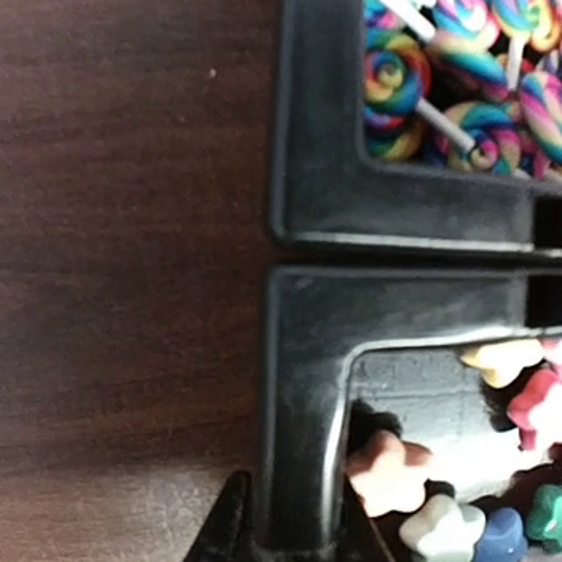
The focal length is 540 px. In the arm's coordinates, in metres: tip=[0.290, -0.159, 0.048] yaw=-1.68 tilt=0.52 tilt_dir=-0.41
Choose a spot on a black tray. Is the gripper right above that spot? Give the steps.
Black tray: pixel (337, 197)
Going straight down, the gripper lands at: (287, 495)
Offset right in the picture ≈ -0.002 m
Offset up in the picture ≈ 0.053 m
Picture right, in the arm's axes = (cos(yaw), sin(yaw)) = (cos(-1.68), sin(-1.68)) = (-0.109, -0.994)
Picture up, in the arm's axes = (-sin(yaw), cos(yaw)) = (0.994, -0.109)
Move = offset right · picture right + offset up · picture up = -0.002 · (-0.109, -0.994) + 0.053 · (0.994, -0.109) = (0.053, -0.004) m
Target = tip + move = (0.290, -0.159) + (0.053, -0.004) = (0.343, -0.163) m
Length of the move = √(0.053² + (-0.004)²) = 0.053 m
Lined up (within 0.02 m)? 0.053 ≥ 0.02, so no
